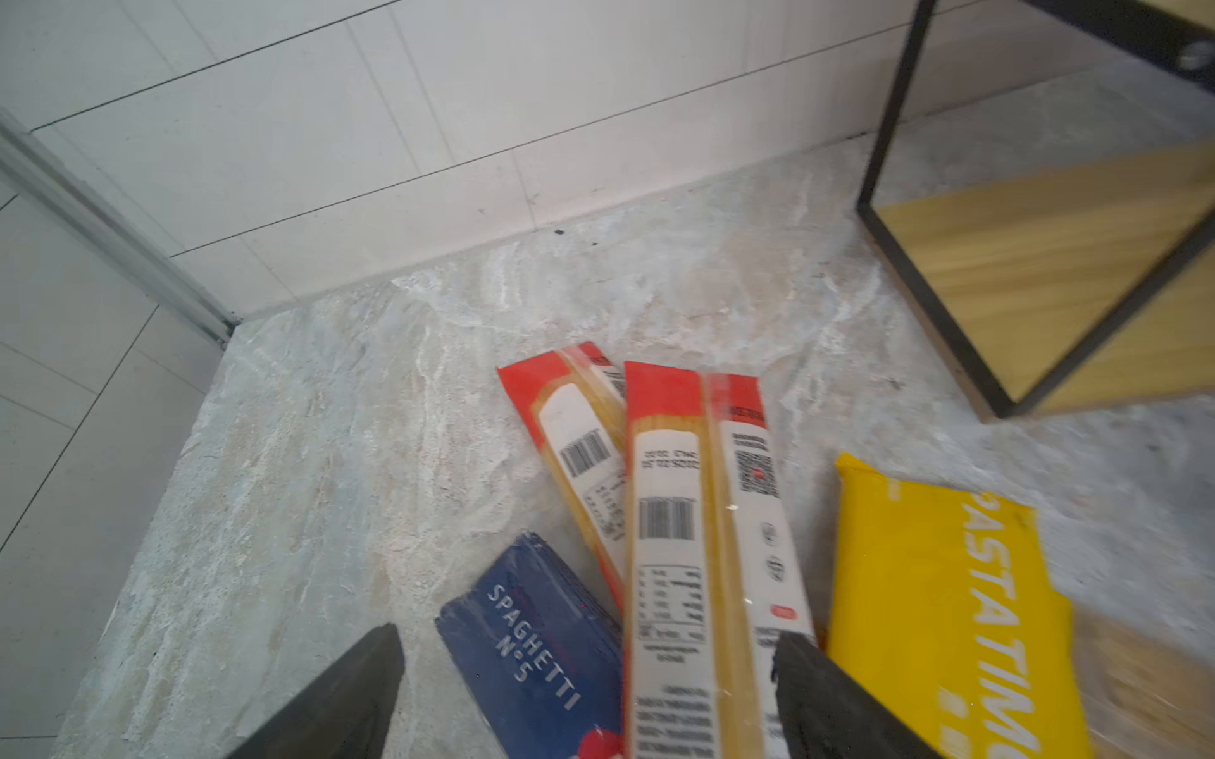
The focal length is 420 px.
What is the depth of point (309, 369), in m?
0.411
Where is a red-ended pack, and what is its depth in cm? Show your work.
Position in the image: (664, 525)
Endpoints: (629, 560), (796, 560)
Size in pixels = 796 − 629 = 167 px
Physical size ≈ 8.0 cm
Distance from the camera = focal length × physical size ÷ size in pixels = 420 × 8.0 ÷ 167 = 20.1 cm
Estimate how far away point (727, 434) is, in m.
0.237
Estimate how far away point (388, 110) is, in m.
0.393
